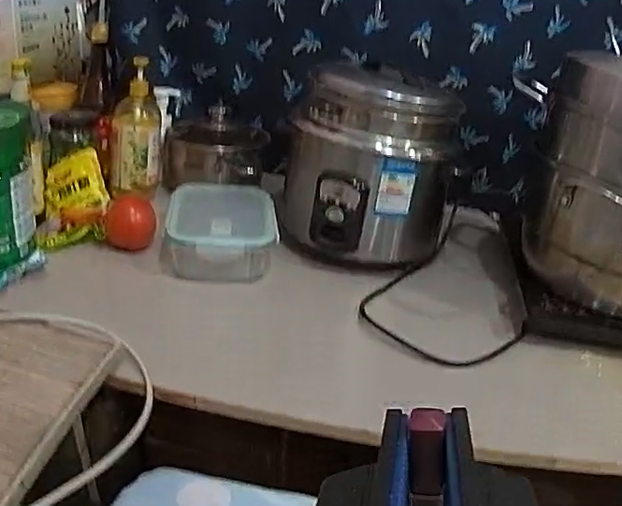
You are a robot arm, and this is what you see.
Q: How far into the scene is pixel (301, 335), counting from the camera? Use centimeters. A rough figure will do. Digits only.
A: 65
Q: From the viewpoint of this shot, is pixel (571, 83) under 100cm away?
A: yes
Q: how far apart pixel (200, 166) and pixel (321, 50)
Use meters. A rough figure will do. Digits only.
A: 0.29
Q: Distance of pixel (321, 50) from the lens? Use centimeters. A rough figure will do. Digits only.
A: 98
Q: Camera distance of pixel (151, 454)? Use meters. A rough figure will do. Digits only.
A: 0.73
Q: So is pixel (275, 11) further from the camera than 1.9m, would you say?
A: no
